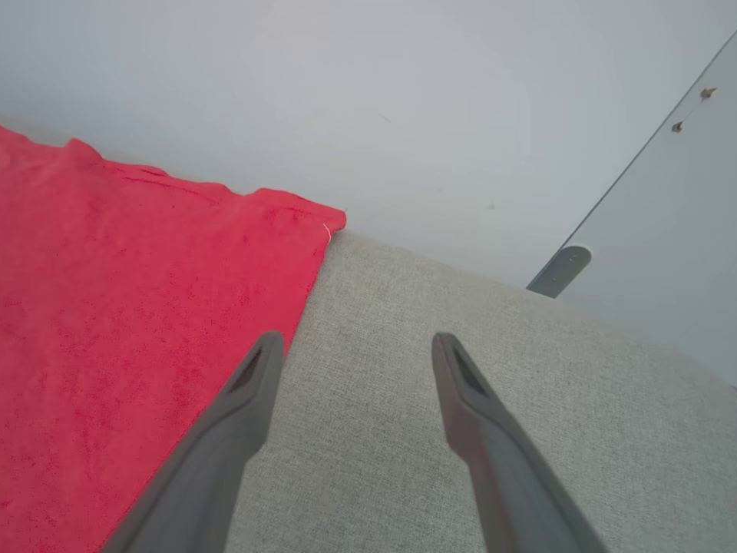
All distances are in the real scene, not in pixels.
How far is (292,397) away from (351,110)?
32.2 cm

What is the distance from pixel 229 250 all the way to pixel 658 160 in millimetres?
415

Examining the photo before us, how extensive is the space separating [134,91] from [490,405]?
0.572 meters

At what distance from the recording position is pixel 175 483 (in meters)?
0.061

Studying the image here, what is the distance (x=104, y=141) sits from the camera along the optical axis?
54.7 centimetres

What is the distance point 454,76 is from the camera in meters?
0.367

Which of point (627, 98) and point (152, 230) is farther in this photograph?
point (627, 98)

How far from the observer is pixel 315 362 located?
0.795 ft

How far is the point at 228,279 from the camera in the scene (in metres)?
0.271

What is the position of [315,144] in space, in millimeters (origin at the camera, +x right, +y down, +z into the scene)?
(-65, -161, 464)

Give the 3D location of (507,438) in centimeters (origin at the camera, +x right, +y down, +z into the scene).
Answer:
(2.6, 3.1, 7.4)

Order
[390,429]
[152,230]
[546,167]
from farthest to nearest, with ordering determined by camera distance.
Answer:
[546,167], [152,230], [390,429]

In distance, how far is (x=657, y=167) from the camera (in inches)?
15.19

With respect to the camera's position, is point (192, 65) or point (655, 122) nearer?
point (655, 122)

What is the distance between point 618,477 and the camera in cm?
24.3

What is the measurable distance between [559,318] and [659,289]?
0.993 ft

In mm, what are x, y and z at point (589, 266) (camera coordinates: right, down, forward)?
(296, -12, 520)

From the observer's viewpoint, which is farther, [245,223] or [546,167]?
[546,167]

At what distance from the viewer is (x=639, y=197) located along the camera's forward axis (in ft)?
1.376

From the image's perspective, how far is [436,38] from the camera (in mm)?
346

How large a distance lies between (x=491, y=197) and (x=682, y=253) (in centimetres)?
24.5

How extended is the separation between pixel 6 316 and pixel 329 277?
0.679ft

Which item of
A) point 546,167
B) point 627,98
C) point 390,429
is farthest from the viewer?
point 546,167
